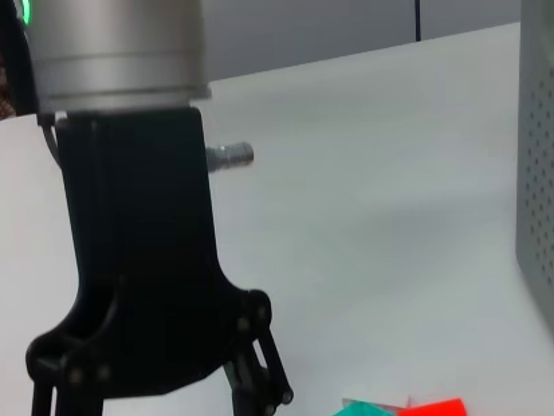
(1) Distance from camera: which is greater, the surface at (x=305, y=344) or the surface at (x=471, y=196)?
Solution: The surface at (x=471, y=196).
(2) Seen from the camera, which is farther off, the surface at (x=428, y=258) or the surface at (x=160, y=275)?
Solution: The surface at (x=428, y=258).
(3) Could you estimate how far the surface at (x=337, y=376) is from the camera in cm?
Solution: 42.0 centimeters.
